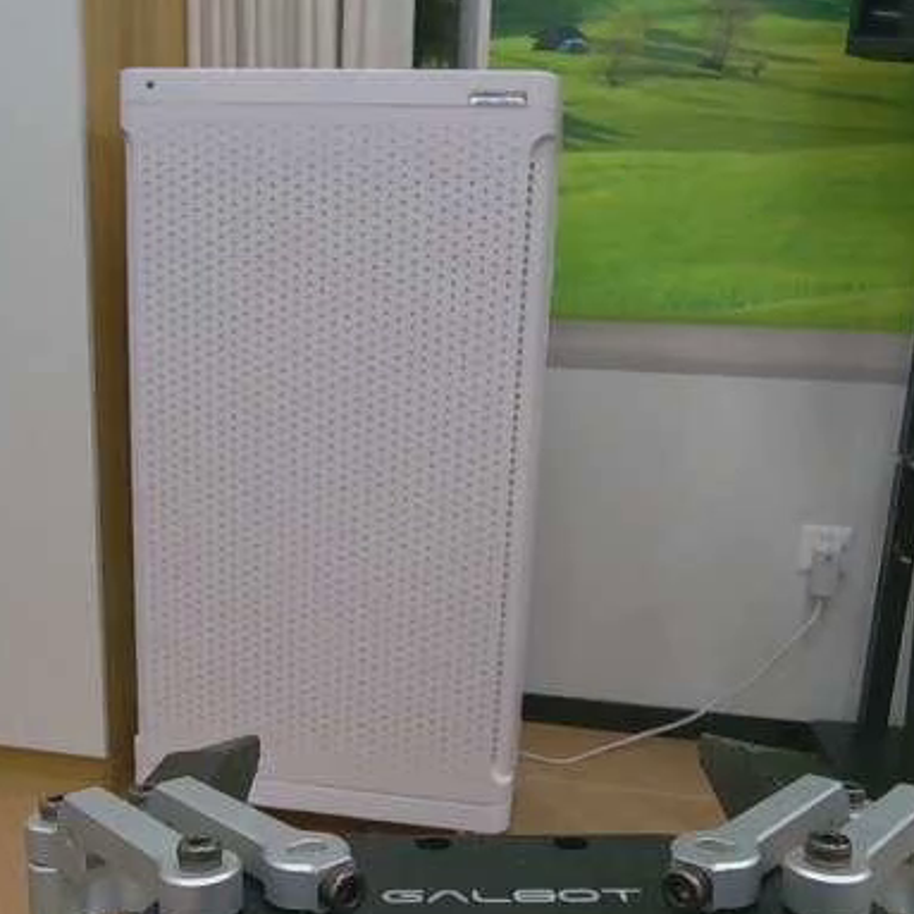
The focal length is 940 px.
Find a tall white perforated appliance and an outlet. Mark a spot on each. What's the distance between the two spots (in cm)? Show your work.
Tall white perforated appliance: at (342, 227), depth ≈ 118.1 cm
Outlet: at (819, 538), depth ≈ 165.6 cm
Gap in the image plane ≈ 88.6 cm
Depth gap = 165.6 − 118.1 = 47.5 cm
Total distance = √(gap in the image plane² + depth gap²) = √(88.6² + 47.5²) = 100.5 cm
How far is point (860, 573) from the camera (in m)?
1.659
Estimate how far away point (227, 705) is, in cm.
135.3
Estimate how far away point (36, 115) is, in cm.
124.3
